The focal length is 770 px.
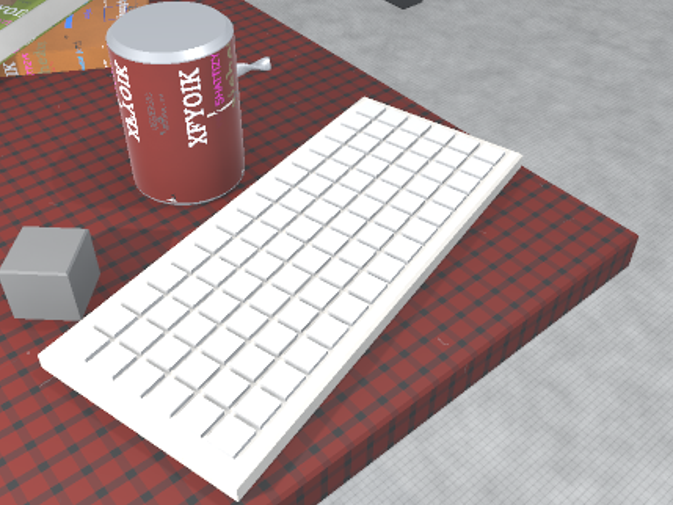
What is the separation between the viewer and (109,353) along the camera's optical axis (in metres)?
0.387

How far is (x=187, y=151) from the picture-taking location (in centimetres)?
46.4

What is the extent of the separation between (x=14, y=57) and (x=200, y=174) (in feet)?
0.775

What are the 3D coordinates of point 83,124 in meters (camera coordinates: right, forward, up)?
(-0.186, 0.564, 0.094)

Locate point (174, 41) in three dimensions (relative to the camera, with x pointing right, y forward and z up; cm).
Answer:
(-9.2, 43.2, 12.0)

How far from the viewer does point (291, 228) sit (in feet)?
1.498

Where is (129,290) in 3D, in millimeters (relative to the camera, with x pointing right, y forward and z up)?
(-113, 422, -21)

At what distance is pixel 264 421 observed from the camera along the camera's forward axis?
0.359m

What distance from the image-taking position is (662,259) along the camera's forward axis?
136.5cm

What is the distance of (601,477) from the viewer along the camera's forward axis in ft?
3.453

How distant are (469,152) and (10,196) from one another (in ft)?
0.998

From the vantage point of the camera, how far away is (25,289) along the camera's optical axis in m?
0.408

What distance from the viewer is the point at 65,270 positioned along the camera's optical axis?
0.401 m

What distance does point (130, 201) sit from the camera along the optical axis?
0.500m

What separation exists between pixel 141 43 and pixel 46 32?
0.809ft
